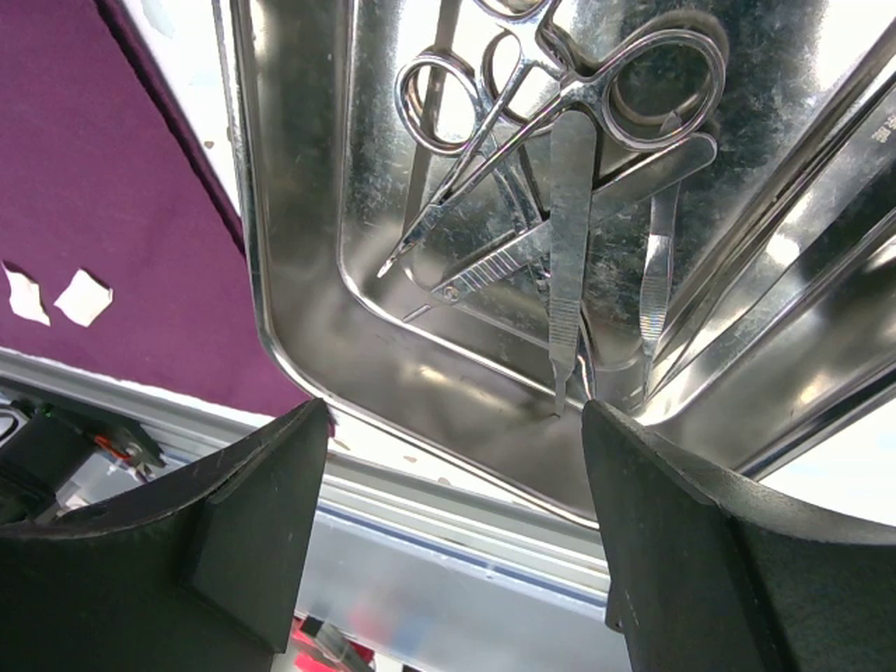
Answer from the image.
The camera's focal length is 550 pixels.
**Question:** Pick whichever of the white scrap at (x=86, y=297) and the scissors at (x=590, y=94) is closer to the fingertips.
[A] the scissors [B] the white scrap
**Answer:** A

**Question:** How far in front of the tool tip does the maroon cloth at (x=104, y=192) sit along the approach axis, ignoring sideways offset?
[A] 2.3 in [B] 5.0 in
**Answer:** B

**Question:** Relative to the TCP, is the maroon cloth at (x=104, y=192) off to the right?
[A] No [B] Yes
**Answer:** A

